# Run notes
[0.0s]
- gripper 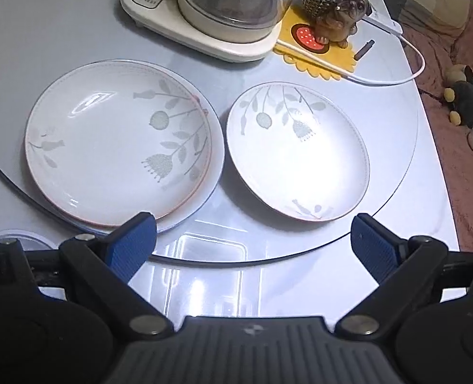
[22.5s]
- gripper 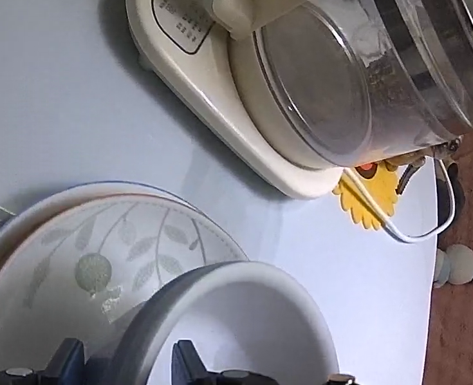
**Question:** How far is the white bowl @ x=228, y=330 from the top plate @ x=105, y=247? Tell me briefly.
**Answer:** roughly 0.082 meters

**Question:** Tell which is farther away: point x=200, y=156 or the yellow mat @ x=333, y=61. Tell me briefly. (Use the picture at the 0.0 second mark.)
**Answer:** The yellow mat @ x=333, y=61 is more distant.

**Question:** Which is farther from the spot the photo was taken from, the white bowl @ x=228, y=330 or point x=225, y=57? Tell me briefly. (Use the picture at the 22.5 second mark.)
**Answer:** Point x=225, y=57, I'd say.

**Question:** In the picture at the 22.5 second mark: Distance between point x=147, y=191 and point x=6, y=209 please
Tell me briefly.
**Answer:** Roughly 0.076 meters in a straight line.

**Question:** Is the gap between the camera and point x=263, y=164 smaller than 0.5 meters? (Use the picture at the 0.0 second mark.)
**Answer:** Yes

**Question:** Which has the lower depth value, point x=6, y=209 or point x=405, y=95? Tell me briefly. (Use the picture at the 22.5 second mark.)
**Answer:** Point x=6, y=209 is closest.

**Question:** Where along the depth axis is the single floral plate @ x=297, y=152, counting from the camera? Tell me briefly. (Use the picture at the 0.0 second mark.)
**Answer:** Approximately 0.431 meters.

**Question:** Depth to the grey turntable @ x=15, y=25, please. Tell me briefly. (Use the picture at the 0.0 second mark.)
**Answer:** Approximately 0.379 meters.

